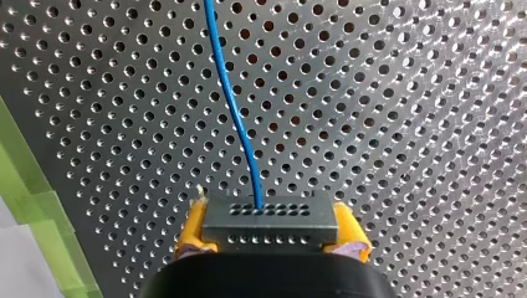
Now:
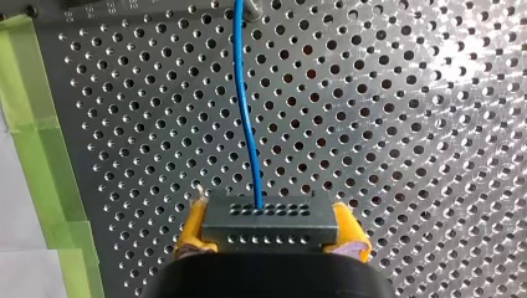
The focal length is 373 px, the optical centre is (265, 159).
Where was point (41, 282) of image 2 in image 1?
[20, 258]
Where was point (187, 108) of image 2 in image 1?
[133, 57]
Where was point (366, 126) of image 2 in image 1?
[327, 52]
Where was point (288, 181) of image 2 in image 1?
[255, 122]
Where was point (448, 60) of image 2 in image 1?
out of view
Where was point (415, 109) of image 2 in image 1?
[377, 27]
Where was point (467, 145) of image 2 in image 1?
[434, 60]
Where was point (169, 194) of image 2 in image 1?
[133, 152]
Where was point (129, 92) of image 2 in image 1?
[67, 47]
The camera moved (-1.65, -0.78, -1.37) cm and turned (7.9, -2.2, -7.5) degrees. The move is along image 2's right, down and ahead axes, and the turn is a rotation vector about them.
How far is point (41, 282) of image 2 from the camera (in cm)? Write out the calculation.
Same point in image 1: (20, 258)
Lens distortion: small
Corrected for the turn = (20, 258) rotated by (-7.9, 2.2, 7.5) degrees = (16, 279)
Parallax in x = 16 − 41 = -25 px
Pixels from centre = 16 − 265 = -249 px
Depth = (focal length × move right − pixels from centre × move ahead) / parallax = (373 × (-1.65) − (-249) × (-1.37)) / (-25) = (-615.45 − 341.13) / (-25) = -956.58 / (-25) = 38.3 cm
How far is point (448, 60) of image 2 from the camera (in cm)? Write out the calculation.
Same point in image 1: out of view, so can't triangulate
Estimated depth ≈ 30.7 cm
